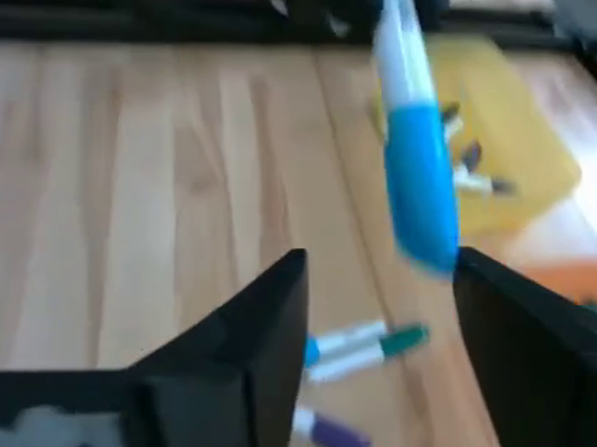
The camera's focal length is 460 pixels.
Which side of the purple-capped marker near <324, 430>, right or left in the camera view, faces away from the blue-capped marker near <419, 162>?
left
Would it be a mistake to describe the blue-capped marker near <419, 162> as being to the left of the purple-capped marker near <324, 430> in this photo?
yes
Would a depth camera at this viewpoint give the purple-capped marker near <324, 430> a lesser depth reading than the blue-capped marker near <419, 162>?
no
